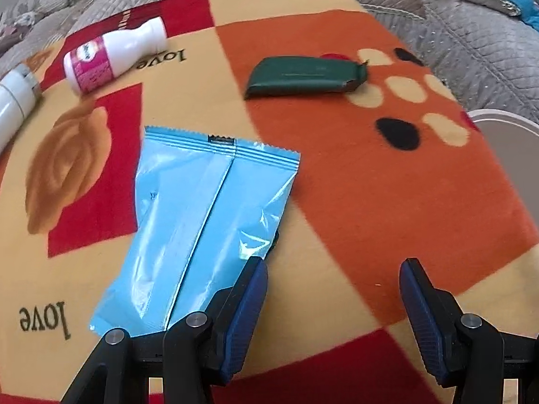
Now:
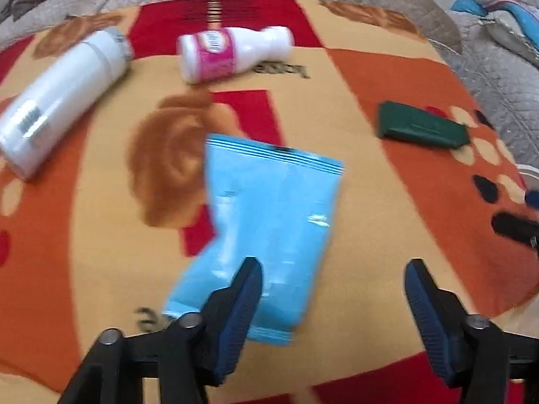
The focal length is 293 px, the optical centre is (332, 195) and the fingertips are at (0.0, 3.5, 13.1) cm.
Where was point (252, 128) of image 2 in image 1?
[117, 123]
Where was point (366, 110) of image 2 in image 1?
[238, 73]
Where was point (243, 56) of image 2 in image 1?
[120, 57]
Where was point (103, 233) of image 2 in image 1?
[6, 246]
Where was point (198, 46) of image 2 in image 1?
[74, 60]
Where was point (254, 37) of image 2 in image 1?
[126, 35]
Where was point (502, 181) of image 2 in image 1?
[427, 121]
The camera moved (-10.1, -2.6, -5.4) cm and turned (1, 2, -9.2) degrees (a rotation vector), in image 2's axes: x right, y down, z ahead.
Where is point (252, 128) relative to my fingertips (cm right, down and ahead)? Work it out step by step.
In image 1: (117, 123)
Lens distortion: too large to triangulate
Estimated depth ≈ 23.3 cm
Right of the camera ≈ -6.7 cm
Down from the camera ≈ -5.6 cm
Offset = (right, down, depth) - fingertips = (-6.7, -5.6, 23.3) - (0.0, 3.5, 13.1) = (-6.7, -9.1, 10.2) cm
Between the fingers? no
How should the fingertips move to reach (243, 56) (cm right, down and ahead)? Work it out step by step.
In image 1: (120, 57)
Lens distortion: too large to triangulate
Estimated depth ≈ 24.5 cm
Right of the camera ≈ -8.4 cm
Down from the camera ≈ -13.0 cm
Offset = (right, down, depth) - fingertips = (-8.4, -13.0, 24.5) - (0.0, 3.5, 13.1) = (-8.4, -16.5, 11.4) cm
Between the fingers? no
